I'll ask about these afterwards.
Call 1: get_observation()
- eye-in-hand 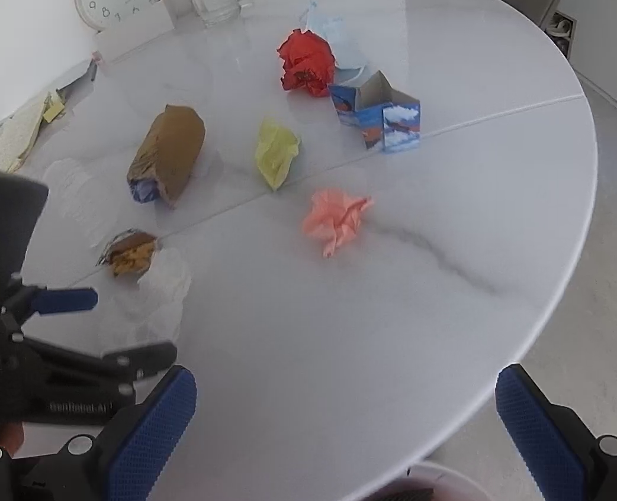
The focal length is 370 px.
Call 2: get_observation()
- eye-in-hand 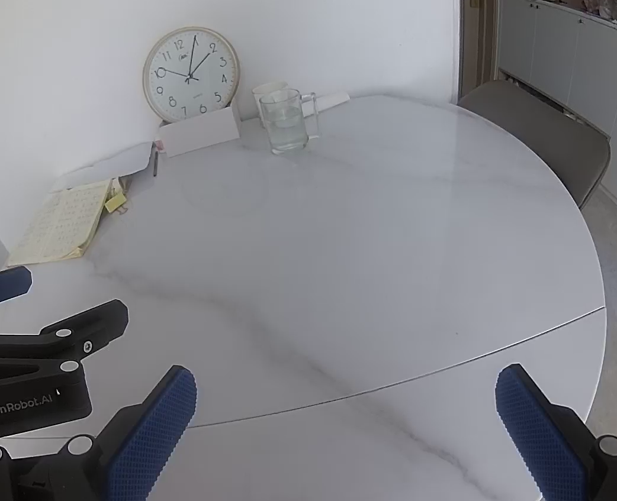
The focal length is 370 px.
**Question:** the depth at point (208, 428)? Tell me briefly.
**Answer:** 36.3cm, roughly.

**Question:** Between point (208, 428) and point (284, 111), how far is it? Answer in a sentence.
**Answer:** It's about 59.3cm.

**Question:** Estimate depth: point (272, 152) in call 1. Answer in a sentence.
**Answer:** It's roughly 30.5cm from the lens.

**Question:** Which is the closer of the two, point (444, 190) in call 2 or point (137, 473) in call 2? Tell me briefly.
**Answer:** Should be point (137, 473) in call 2.

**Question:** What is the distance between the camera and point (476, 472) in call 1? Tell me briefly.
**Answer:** Maybe 71.3cm.

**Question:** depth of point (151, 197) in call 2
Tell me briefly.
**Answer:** Roughly 74.1cm.

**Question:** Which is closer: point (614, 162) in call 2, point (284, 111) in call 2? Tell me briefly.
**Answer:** Point (284, 111) in call 2.

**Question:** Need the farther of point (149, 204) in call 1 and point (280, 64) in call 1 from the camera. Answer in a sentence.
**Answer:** It's point (280, 64) in call 1.

